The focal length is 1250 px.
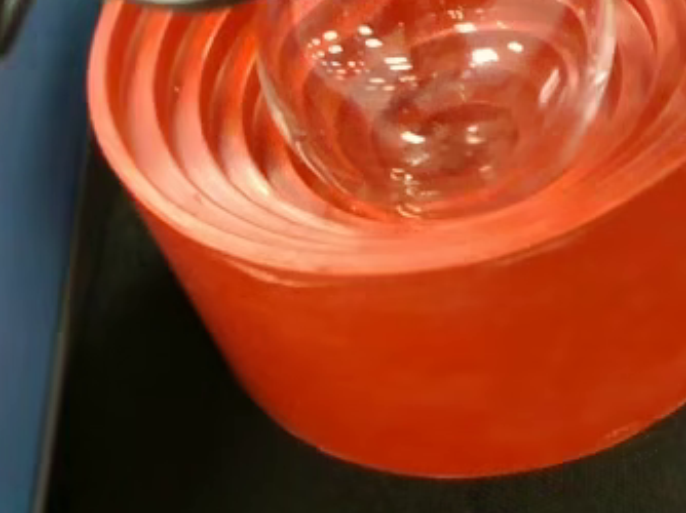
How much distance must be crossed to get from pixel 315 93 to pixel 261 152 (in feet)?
0.055

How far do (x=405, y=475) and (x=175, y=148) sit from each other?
5.6cm

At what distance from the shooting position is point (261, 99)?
0.185m

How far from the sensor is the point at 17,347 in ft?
0.536

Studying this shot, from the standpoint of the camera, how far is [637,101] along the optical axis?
16.6 cm

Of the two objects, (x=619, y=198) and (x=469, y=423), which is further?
(x=469, y=423)

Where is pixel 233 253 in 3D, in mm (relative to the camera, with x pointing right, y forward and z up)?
(-13, 146, 0)

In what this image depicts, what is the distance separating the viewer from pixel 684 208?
0.144 meters

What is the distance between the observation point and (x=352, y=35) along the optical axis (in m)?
0.163

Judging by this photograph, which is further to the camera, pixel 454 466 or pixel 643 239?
pixel 454 466

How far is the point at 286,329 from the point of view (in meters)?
0.155

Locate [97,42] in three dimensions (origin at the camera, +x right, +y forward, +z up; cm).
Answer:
(-3.4, 17.4, 3.0)

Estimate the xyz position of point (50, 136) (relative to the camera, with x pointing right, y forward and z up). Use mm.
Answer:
(-40, 174, 17)

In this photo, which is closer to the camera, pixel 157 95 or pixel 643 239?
pixel 643 239

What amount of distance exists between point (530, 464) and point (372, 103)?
0.177 ft

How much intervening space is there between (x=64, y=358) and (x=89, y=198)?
0.087 feet

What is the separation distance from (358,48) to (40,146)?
0.149ft

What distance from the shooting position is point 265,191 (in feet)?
0.556

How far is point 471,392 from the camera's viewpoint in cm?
15.8

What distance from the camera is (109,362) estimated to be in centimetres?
20.2
